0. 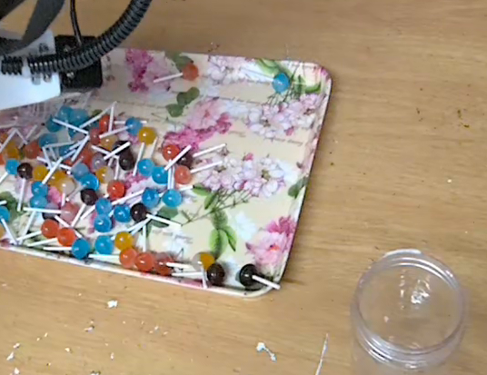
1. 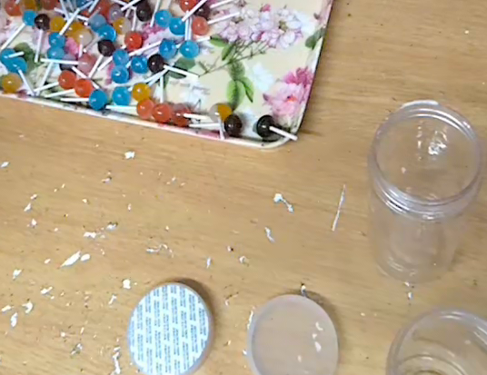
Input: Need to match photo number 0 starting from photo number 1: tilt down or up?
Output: up
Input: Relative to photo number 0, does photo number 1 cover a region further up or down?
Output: down
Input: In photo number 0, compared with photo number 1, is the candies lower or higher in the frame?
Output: lower
